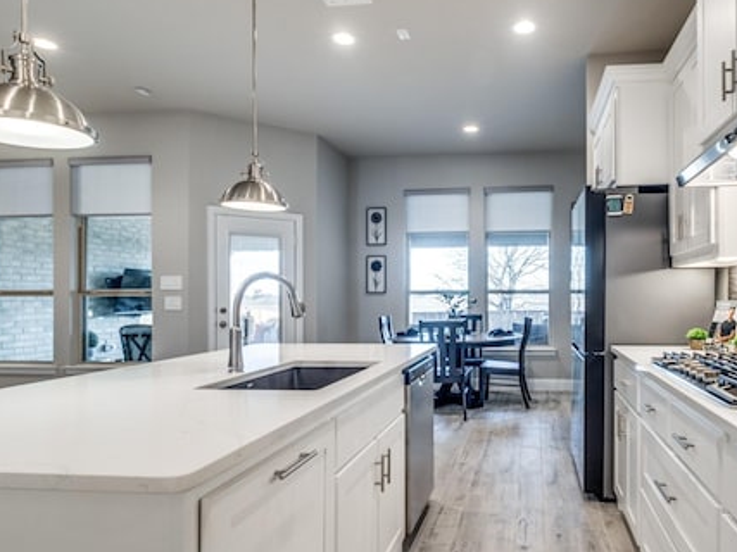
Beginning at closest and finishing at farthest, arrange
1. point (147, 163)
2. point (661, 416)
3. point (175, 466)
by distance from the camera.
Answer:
point (175, 466)
point (661, 416)
point (147, 163)

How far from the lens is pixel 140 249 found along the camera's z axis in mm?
5518

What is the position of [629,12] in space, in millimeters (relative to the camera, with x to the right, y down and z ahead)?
(1539, -1555, 2994)

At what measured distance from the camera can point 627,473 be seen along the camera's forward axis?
261cm

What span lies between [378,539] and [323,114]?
412 cm

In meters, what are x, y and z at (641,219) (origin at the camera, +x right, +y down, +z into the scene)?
(1.54, -0.32, 2.88)

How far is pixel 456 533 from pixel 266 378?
4.30ft

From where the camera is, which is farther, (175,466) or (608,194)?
(608,194)

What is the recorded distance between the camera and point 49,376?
5.69m

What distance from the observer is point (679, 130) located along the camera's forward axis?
2.73m

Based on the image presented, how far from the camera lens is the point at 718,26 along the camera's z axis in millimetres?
1722

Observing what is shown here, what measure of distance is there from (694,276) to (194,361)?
2631 mm

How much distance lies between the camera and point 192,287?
17.4ft

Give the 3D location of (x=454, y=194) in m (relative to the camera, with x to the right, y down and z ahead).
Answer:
(1.11, -1.04, 6.71)

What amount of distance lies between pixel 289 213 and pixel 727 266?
4286 millimetres

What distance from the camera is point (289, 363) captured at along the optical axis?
252 cm

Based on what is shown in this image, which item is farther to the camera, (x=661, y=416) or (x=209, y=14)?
(x=209, y=14)

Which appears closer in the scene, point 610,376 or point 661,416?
point 661,416

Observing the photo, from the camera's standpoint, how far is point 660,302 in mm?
2855

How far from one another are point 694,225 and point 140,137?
16.1 feet

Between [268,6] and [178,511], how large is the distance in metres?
2.99

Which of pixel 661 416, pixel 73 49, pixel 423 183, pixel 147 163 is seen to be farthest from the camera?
pixel 423 183

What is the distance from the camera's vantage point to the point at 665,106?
2.87 m
